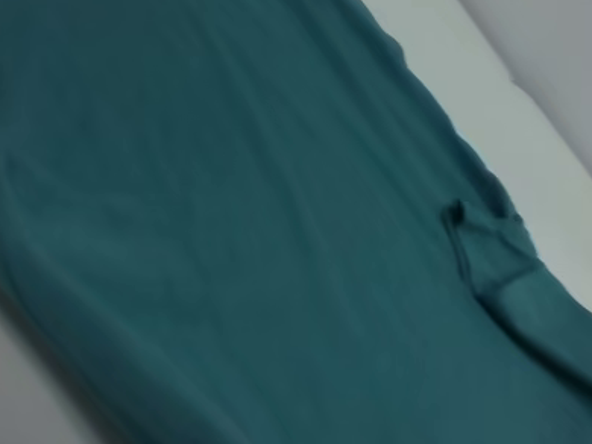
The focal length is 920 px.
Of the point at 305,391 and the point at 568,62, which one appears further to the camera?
the point at 568,62

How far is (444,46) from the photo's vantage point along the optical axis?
0.886m

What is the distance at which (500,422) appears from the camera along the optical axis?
0.469 m

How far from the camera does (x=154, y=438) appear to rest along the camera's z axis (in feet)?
0.971

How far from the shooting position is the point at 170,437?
29.6 centimetres

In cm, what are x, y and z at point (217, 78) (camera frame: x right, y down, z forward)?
(-4.1, -7.6, 48.8)

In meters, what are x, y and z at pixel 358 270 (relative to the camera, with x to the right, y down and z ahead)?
(0.031, 0.024, 0.464)

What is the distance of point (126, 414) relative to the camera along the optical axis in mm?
293

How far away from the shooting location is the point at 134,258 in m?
0.343

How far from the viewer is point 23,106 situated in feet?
1.161

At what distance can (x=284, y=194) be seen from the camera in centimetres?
45.7

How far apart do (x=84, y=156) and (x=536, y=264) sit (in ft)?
1.212

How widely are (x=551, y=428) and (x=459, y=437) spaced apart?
0.098 meters

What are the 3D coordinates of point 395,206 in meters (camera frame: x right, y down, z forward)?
(0.058, -0.009, 0.547)

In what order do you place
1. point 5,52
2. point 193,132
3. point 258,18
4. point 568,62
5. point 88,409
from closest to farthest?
point 88,409 → point 5,52 → point 193,132 → point 258,18 → point 568,62

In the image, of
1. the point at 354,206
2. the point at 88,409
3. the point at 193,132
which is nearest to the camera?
the point at 88,409

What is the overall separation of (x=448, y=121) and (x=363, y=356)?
30.8 cm

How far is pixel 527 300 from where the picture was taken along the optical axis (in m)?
0.586

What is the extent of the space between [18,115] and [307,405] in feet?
0.524

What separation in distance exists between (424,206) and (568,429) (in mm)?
152

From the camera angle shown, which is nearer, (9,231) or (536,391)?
(9,231)

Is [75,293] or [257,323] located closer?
[75,293]

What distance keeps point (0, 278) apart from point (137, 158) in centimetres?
11.3
